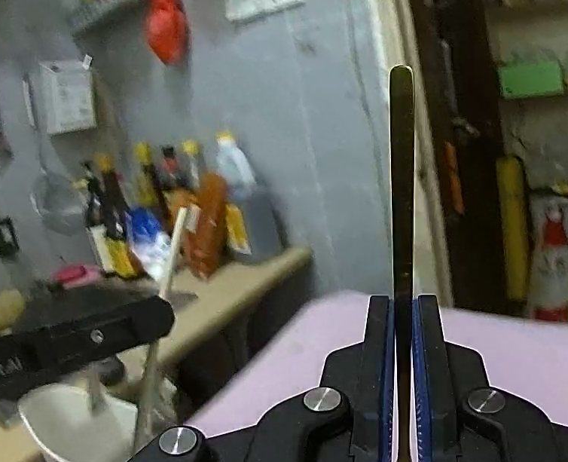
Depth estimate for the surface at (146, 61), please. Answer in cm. ~101.3 cm
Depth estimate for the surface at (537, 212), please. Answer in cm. ~163.0 cm
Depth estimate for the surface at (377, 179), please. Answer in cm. ~79.1 cm
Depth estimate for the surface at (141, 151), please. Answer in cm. ~103.7 cm
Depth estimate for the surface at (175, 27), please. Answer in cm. ~87.4 cm
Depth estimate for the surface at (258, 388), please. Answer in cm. ~49.2 cm
